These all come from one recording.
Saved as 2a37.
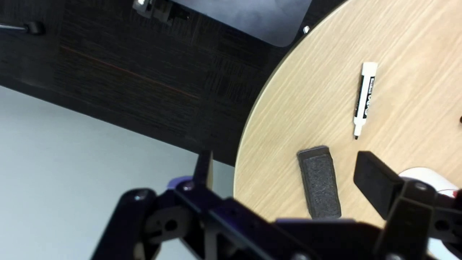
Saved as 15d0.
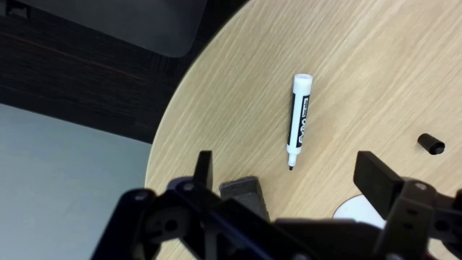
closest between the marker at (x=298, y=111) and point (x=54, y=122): The marker at (x=298, y=111)
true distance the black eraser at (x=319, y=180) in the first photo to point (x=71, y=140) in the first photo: 33in
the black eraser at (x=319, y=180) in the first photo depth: 17in
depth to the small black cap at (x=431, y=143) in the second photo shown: 12in
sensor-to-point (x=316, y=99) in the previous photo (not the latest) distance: 16in
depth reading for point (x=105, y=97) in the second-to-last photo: 46in
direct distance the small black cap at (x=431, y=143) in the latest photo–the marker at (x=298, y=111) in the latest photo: 6in
